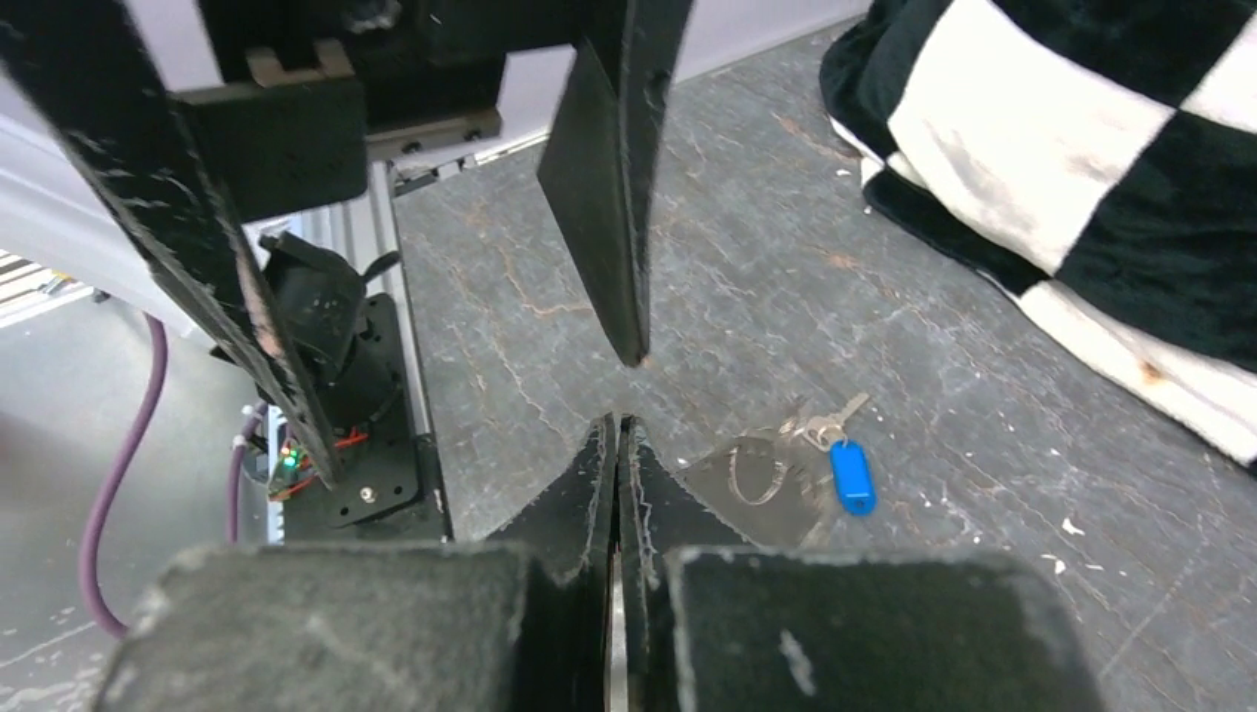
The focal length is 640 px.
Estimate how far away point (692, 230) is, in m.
0.532
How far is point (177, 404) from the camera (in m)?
0.533
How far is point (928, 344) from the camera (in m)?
0.436
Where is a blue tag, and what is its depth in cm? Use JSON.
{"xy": [853, 478], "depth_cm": 39.1}
